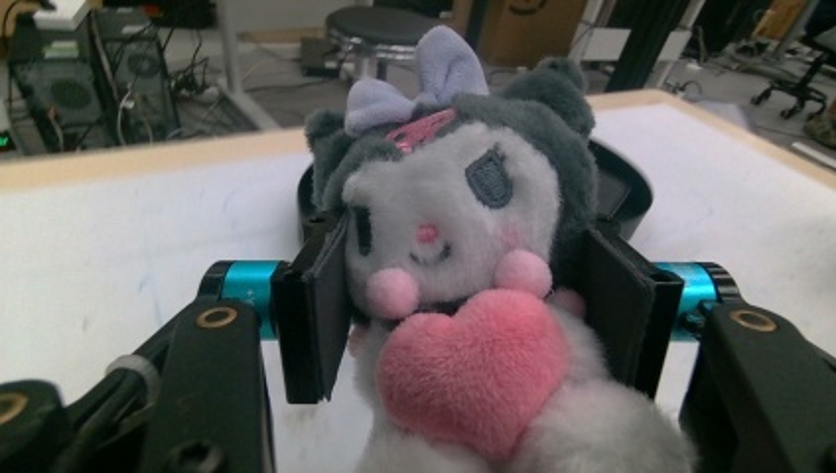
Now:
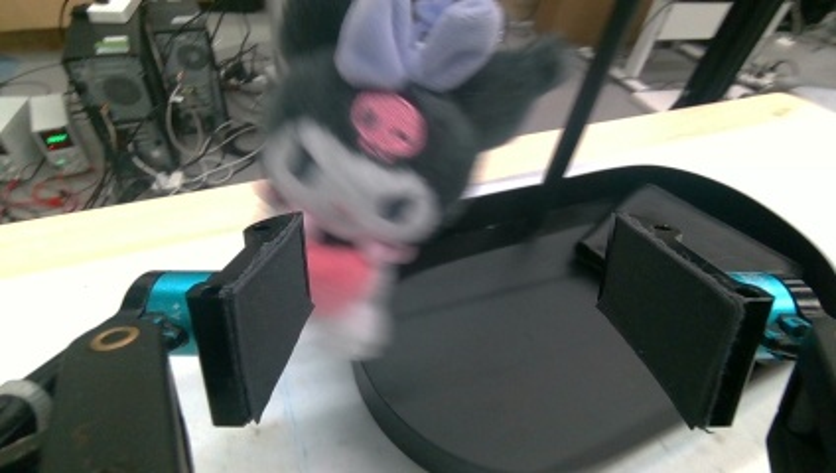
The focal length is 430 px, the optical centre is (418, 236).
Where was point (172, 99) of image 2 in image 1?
[122, 105]
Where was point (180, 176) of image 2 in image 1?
hidden
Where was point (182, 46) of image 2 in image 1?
[132, 54]
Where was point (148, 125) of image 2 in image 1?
[98, 129]
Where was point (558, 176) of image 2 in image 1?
hidden
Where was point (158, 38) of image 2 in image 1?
[108, 46]
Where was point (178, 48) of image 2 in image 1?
[128, 56]
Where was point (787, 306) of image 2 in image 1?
on the gripper
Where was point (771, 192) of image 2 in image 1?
[629, 150]
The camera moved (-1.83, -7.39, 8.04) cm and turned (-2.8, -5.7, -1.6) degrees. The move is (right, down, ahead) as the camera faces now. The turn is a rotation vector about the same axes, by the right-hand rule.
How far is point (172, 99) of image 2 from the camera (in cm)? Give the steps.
Same point in image 1: (122, 105)
Lens distortion: small
With the camera's turn undone = (122, 105) rotated by (2.8, 5.7, 1.6) degrees = (181, 83)
Parallax in y = 83 - 99 = -16 px
Pixels from centre = 83 - 236 = -153 px
Depth = (focal length × move down - pixels from centre × move ahead) / parallax = (430 × (-7.39) - (-153) × 8.04) / (-16) = (-3177.7 - (-1230.12)) / (-16) = -1947.58 / (-16) = 121.7 cm
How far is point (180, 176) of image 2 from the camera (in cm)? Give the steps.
Same point in image 1: hidden, so can't triangulate
Depth ≈ 122.6 cm
